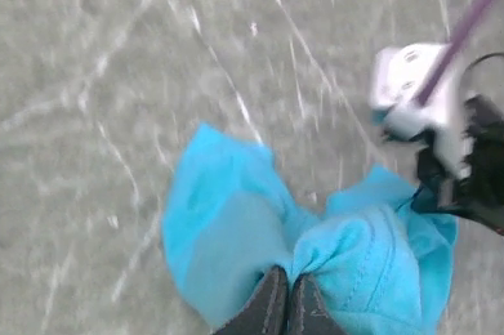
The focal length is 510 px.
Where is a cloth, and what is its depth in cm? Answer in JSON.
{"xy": [377, 257], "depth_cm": 14.7}
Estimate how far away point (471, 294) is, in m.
0.487
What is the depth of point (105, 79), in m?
0.460
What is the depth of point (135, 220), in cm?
42.1
